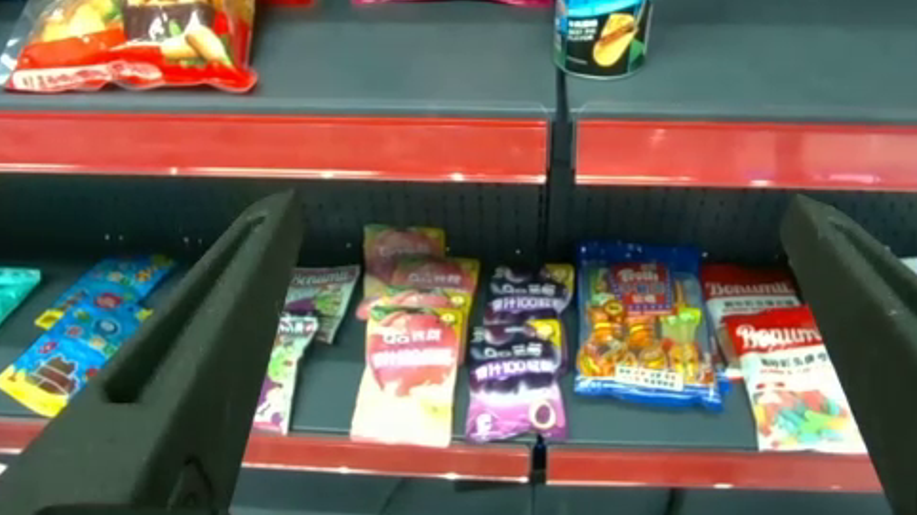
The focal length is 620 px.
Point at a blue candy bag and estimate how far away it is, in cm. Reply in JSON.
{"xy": [647, 327], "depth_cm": 74.1}
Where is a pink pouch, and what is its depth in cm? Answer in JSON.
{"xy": [406, 373], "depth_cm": 70.6}
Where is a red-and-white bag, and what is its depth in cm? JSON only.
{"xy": [777, 346], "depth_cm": 72.0}
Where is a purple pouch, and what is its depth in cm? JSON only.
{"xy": [516, 373], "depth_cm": 71.6}
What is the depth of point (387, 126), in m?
0.395
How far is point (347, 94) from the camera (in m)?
0.407
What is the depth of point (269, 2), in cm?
53.8
